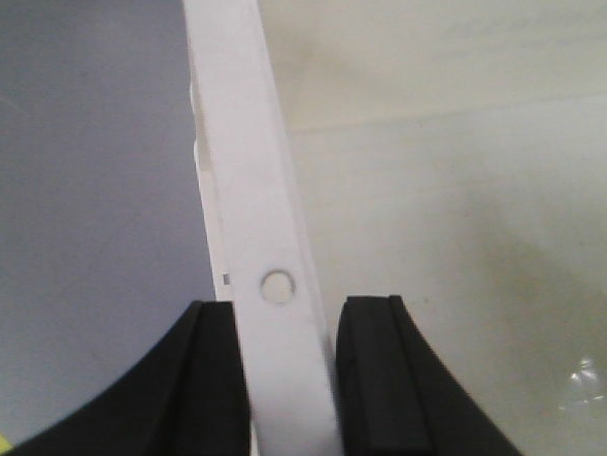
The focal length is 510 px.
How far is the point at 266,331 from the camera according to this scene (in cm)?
8.9

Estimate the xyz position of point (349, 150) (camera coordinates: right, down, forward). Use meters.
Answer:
(0.031, -0.053, 0.342)

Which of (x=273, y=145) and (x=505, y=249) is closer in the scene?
(x=273, y=145)

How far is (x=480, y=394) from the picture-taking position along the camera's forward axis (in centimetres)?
30.6

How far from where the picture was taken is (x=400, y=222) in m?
0.333

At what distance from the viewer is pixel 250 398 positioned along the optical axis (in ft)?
0.286

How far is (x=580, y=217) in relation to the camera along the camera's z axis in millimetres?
351

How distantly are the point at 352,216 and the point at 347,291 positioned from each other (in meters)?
0.050

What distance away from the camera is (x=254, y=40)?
10.8 centimetres

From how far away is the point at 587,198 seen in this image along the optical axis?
355 millimetres

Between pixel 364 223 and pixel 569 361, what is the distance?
15.0 cm

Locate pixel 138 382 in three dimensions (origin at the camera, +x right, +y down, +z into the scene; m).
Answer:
(-0.026, 0.024, 0.081)

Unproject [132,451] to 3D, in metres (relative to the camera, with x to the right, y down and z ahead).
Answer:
(-0.021, 0.028, 0.065)

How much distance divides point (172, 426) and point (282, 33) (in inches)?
7.51

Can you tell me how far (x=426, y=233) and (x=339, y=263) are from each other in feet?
0.202

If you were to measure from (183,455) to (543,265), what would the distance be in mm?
316

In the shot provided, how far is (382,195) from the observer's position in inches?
13.25

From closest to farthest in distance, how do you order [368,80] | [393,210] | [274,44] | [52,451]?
1. [52,451]
2. [274,44]
3. [368,80]
4. [393,210]

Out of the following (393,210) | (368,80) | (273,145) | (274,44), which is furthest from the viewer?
(393,210)

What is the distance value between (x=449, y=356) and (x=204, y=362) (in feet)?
0.817

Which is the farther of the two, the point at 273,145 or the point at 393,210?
the point at 393,210

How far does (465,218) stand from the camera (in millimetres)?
339

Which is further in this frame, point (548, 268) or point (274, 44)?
point (548, 268)
